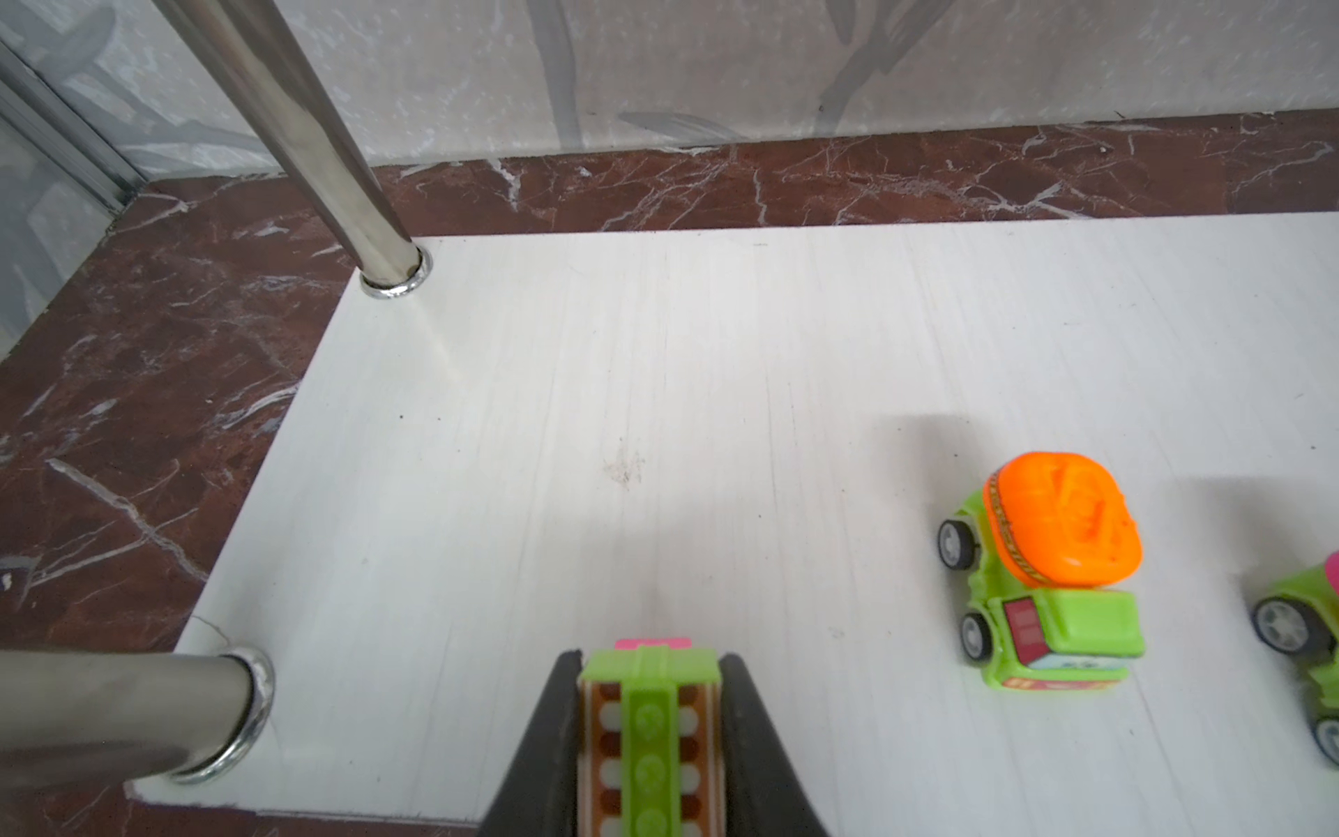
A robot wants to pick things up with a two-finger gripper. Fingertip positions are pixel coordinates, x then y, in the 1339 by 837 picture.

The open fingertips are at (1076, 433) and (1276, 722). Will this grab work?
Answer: No

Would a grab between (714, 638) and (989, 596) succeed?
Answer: No

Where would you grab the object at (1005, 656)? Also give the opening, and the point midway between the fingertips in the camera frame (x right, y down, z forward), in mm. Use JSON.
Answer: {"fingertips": [[883, 559], [1157, 567]], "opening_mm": 71, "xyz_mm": [96, 38, 128]}

